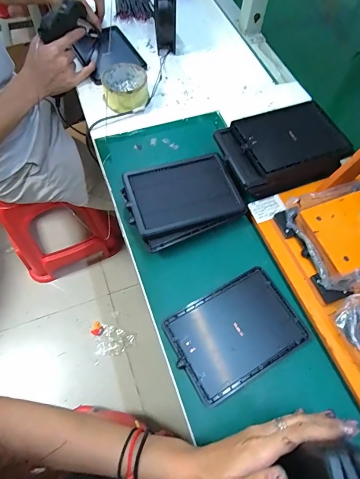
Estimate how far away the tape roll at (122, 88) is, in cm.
58.5
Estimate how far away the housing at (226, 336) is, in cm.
40.8
